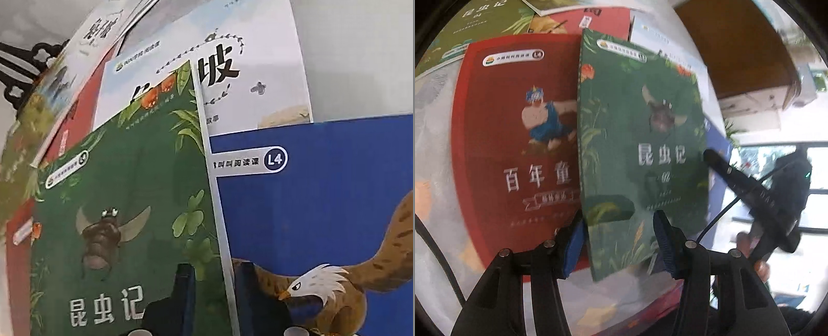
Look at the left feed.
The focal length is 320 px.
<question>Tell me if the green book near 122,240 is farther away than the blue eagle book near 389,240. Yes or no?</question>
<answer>yes</answer>
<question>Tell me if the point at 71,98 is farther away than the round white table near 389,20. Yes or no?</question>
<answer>yes</answer>
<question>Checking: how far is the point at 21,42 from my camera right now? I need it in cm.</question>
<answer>43.9 cm</answer>
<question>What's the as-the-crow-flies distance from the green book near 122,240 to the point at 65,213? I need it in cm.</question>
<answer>6.4 cm</answer>
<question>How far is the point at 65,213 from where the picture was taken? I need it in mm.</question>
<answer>197 mm</answer>
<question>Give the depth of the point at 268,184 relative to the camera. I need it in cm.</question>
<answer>13.0 cm</answer>
